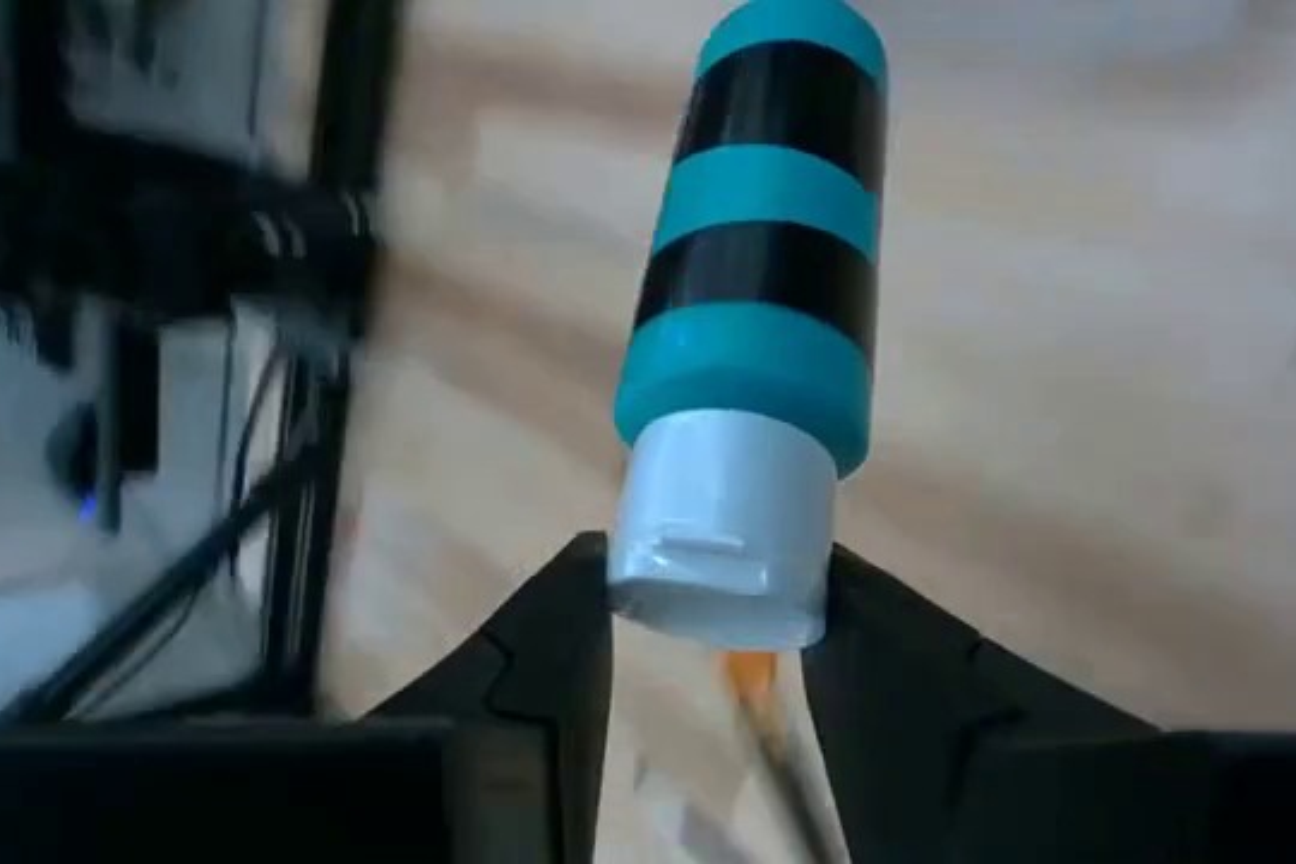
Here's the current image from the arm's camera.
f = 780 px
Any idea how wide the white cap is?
approximately 2.5 cm
